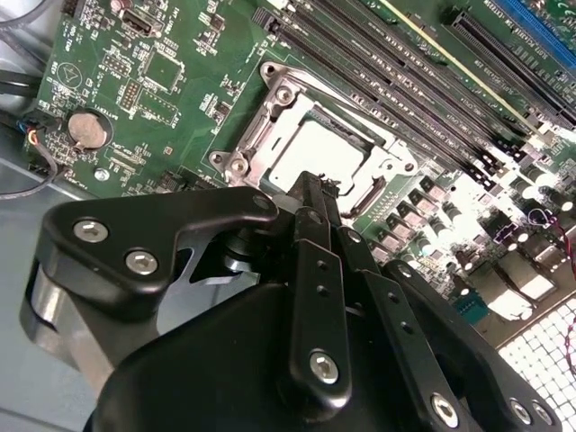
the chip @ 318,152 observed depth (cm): 19
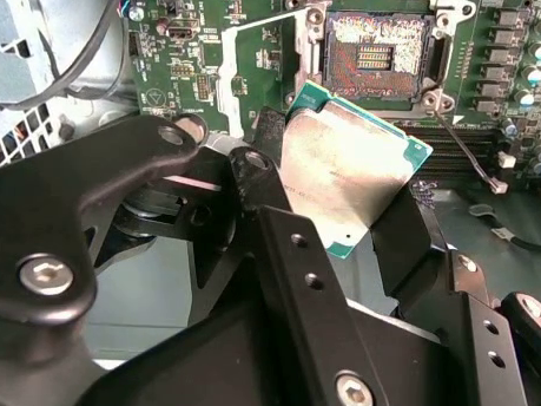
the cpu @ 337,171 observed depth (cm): 14
